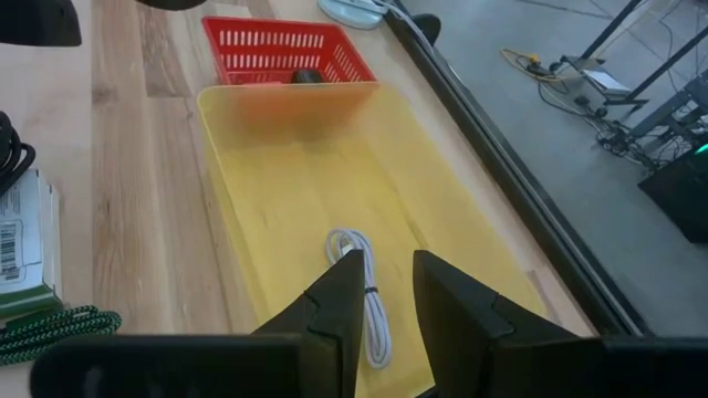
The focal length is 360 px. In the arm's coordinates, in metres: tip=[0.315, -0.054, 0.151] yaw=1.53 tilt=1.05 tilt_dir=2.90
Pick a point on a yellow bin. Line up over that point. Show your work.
Yellow bin: pixel (325, 159)
Where the gripper would land: (287, 377)
Error right in the image ≈ 0.016 m
Error up in the image ≈ 0.203 m
Image right, in the arm's axes = (cos(yaw), sin(yaw)) = (cos(1.53), sin(1.53)) = (0.041, 0.999)
Image up, in the arm's axes = (-sin(yaw), cos(yaw)) = (-0.999, 0.041)
Move = error right · image right + error up · image up = 0.016 · (0.041, 0.999) + 0.203 · (-0.999, 0.041) = (-0.202, 0.024) m
Goal = tip + move = (0.315, -0.054) + (-0.202, 0.024) = (0.113, -0.030) m
Length of the move = √((-0.202)² + 0.024²) = 0.203 m
Lined up already (within 0.02 m)? 0.203 ≥ 0.02, so no
